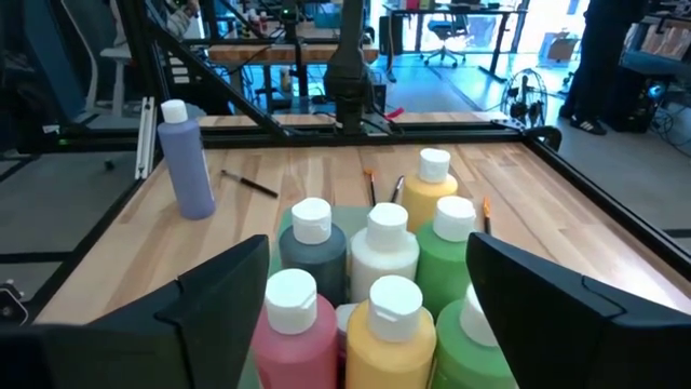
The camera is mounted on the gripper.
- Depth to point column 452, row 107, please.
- ~329.9 centimetres
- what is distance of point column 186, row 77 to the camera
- ~164.3 centimetres
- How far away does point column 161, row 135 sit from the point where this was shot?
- ~43.3 centimetres
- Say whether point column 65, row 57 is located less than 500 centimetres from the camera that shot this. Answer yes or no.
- yes
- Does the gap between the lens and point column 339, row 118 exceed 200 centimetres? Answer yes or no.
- no
